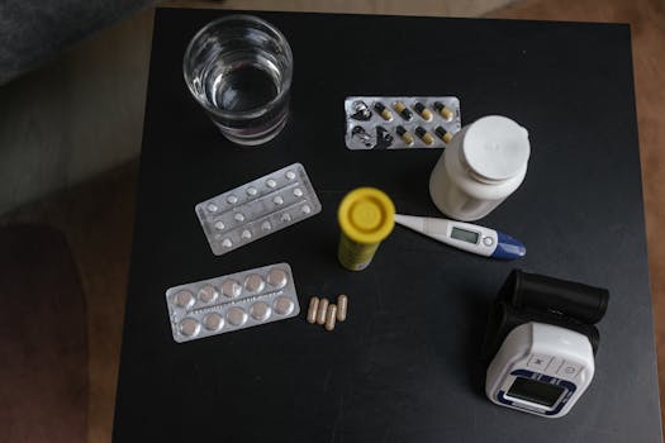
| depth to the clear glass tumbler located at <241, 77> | 713 millimetres. |
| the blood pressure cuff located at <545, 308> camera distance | 643 millimetres. |
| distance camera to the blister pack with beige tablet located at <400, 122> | 719 millimetres. |
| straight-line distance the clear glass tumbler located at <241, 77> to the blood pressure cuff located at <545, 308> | 287 millimetres. |
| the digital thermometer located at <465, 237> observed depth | 685 millimetres. |
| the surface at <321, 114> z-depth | 720 millimetres. |
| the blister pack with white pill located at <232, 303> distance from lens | 676 millimetres. |
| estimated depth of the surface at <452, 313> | 681 millimetres. |
